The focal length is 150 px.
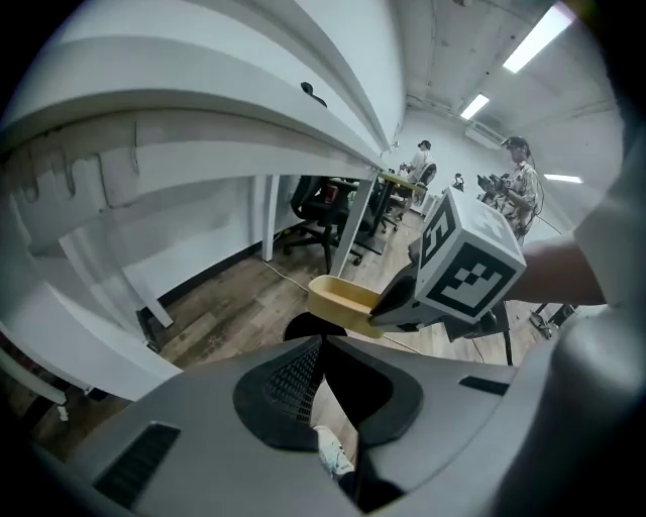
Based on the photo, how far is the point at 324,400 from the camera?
1.631 ft

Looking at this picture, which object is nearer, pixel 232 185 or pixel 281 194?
pixel 232 185

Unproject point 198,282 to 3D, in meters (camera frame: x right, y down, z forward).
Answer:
(-0.714, 0.133, 0.739)

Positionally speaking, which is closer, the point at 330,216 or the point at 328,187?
the point at 330,216

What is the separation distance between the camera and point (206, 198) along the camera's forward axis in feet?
1.954

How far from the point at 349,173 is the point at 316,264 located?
91.2cm

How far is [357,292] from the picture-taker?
34.2 cm

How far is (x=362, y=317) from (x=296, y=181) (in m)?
1.203

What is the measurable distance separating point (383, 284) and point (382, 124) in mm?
2535

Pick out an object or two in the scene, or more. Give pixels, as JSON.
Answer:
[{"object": "dark round trash bin", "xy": [300, 327]}]

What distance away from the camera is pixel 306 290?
0.958 metres

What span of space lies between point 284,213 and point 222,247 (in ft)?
1.928

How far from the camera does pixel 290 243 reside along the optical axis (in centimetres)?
116.9

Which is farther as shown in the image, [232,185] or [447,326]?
[232,185]

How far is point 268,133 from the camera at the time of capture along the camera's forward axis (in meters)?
0.107

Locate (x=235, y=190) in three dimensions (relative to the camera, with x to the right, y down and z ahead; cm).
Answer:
(-46.4, -37.6, 72.1)

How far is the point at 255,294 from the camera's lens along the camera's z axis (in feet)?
2.730

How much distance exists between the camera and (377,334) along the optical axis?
0.738ft
